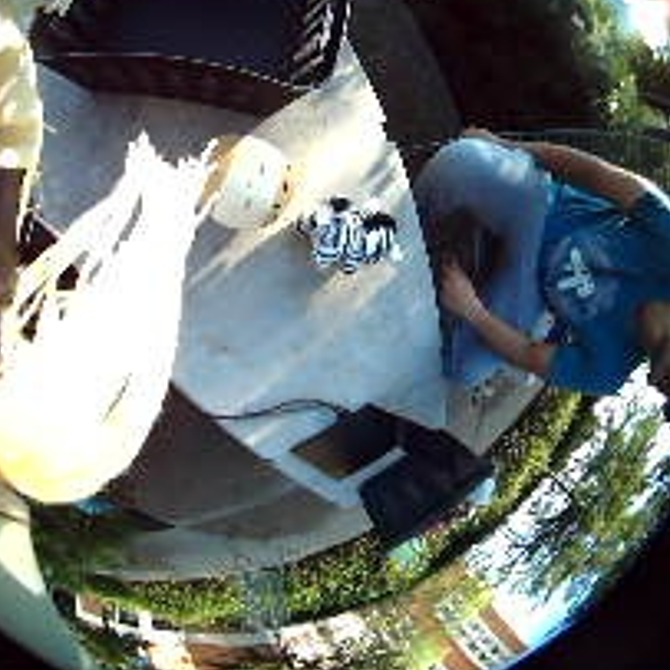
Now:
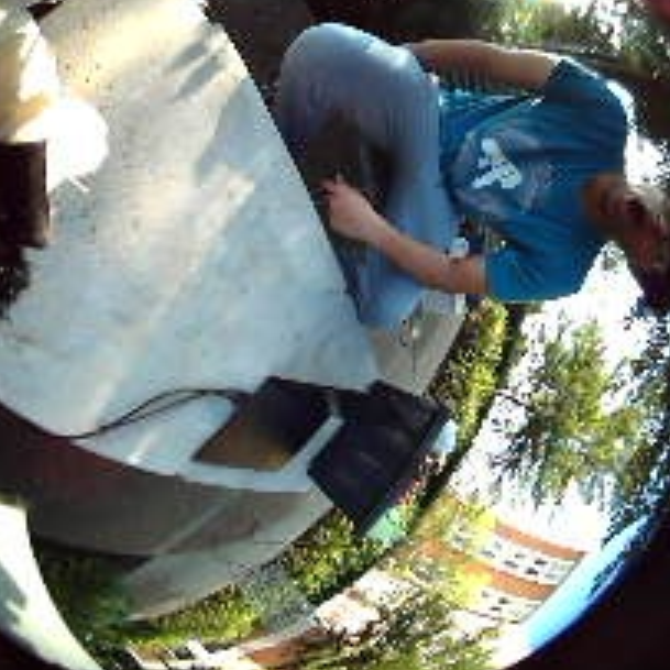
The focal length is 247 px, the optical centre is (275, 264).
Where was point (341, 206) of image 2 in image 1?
[452, 288]
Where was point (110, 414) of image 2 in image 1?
[256, 406]
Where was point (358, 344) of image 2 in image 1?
[437, 393]
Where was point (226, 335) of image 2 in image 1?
[351, 368]
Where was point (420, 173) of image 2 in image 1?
[521, 264]
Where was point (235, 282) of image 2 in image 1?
[369, 334]
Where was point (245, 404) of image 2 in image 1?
[344, 419]
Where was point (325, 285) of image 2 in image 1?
[426, 343]
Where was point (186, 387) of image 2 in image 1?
[314, 399]
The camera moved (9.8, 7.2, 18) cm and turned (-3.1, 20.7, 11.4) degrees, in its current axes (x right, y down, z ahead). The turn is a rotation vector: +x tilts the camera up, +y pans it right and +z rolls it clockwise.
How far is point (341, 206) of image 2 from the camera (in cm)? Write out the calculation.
Match in image 1: (452, 288)
Lens distortion: too large to triangulate
Estimated depth ≈ 48.8 cm
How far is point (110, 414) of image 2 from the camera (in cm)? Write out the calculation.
Match in image 1: (256, 406)
Lens distortion: too large to triangulate
Estimated depth ≈ 30.5 cm
